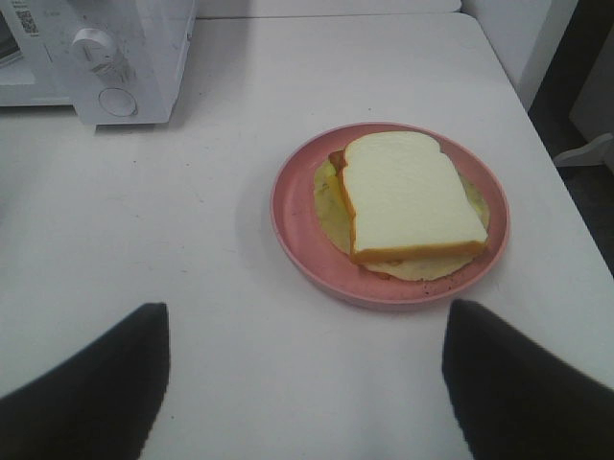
Advance the TCP 10 cm along its approach direction: would it remain short of the sandwich located at 408,197? True or false?
Answer: True.
What's the sideways correction so the jaws line up with the sandwich located at 408,197? In centimeters, please.
Answer: 9.0 right
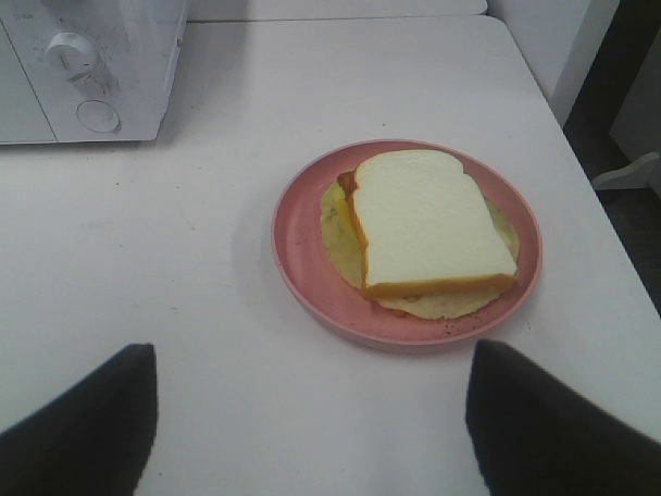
Advance the TCP 50 cm along its approach direction: would it remain short of the sandwich located at 427,223? True or false?
Answer: False.
What's the sideways correction so the jaws line up with the sandwich located at 427,223? In centimeters, please.
Answer: 9.1 right
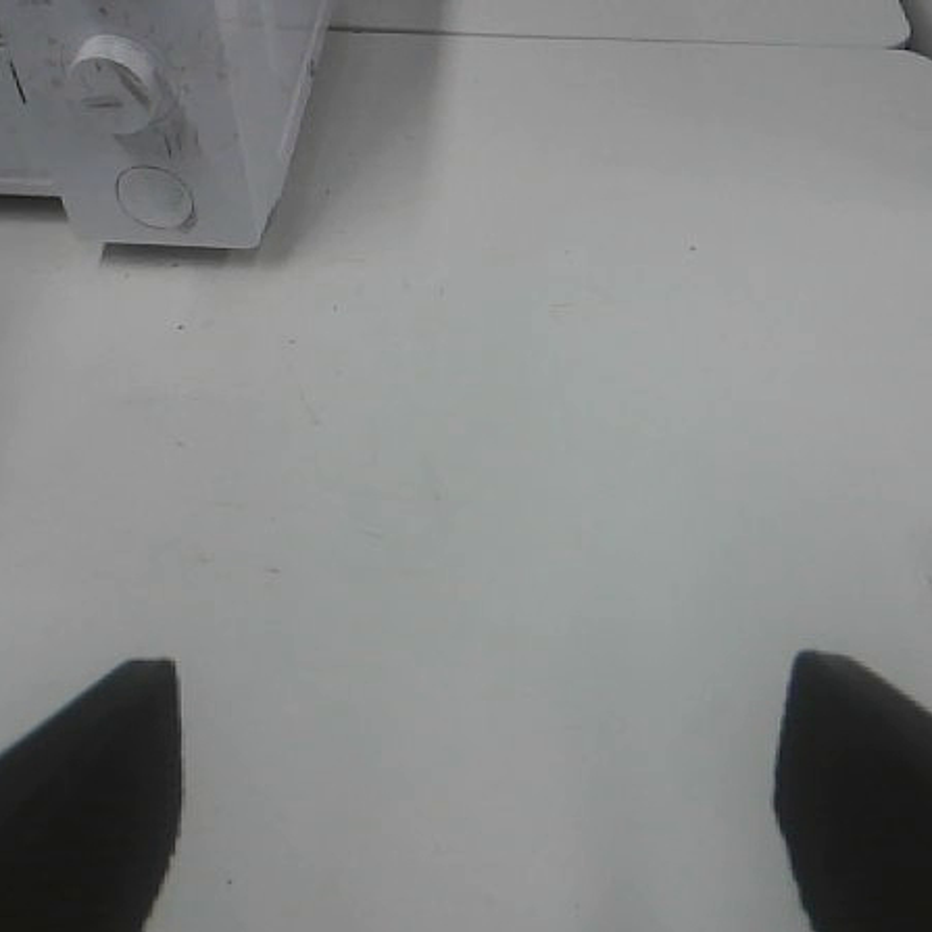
Advance the TCP 20 cm along its approach direction: would it remain short of the microwave located at 211,105? True or false?
Answer: True.
What's the sideways correction so the jaws line up with the microwave located at 211,105? In centimeters, please.
Answer: 11.0 left
